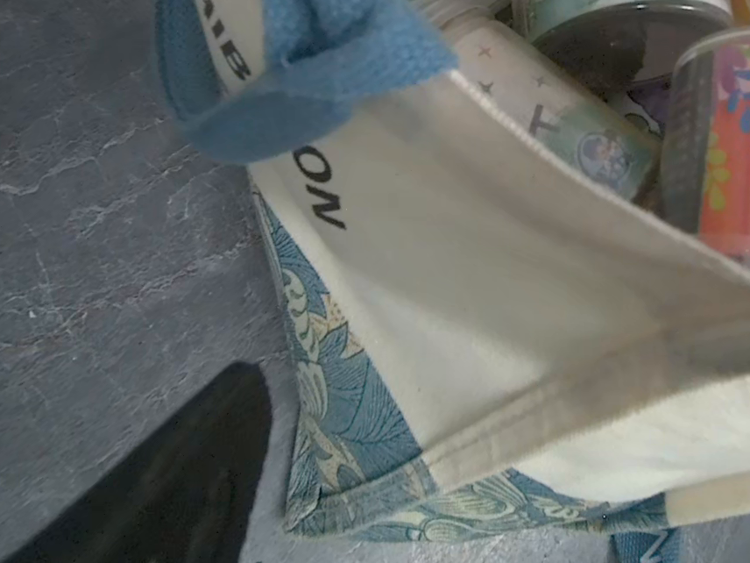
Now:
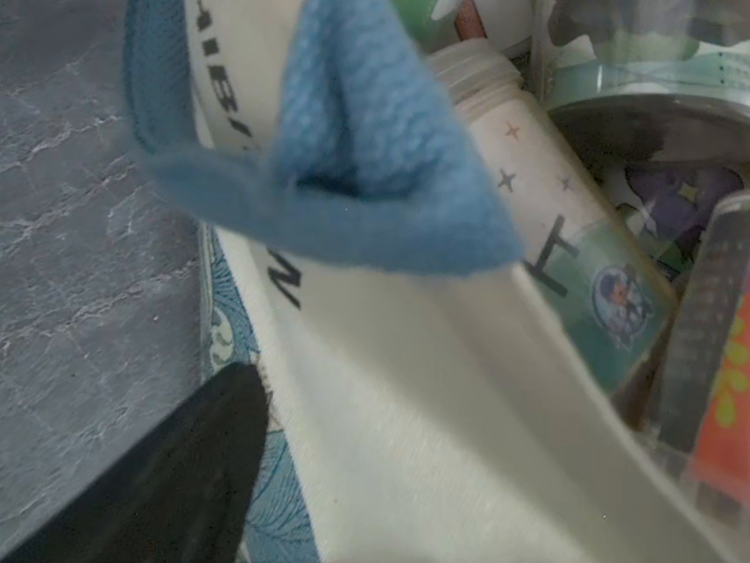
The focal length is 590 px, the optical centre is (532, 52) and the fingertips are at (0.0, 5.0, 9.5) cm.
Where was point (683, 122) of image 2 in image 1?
[651, 26]
